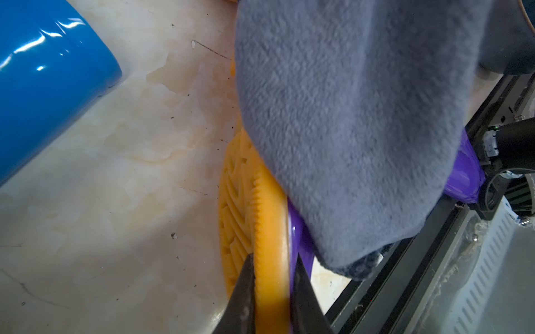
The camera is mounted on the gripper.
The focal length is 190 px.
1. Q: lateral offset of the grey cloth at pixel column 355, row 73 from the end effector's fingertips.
Right by 2.8 centimeters
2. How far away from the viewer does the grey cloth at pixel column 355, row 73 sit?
6.0 centimeters
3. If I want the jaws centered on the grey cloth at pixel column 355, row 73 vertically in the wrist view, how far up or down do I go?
Up by 8.4 centimeters
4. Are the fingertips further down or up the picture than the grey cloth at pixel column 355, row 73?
Down
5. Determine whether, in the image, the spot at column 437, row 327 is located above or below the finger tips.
Below
